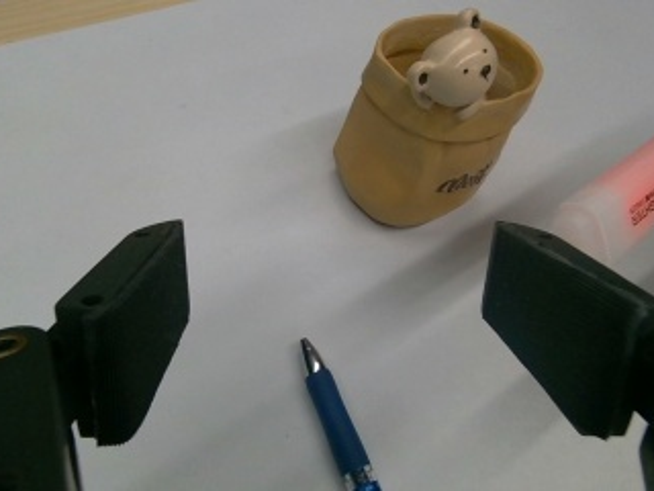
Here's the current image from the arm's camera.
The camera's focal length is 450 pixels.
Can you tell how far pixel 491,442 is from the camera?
18.2 cm
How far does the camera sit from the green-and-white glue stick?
green-and-white glue stick not found
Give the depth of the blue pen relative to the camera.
17.1 cm
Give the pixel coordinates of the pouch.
428,144
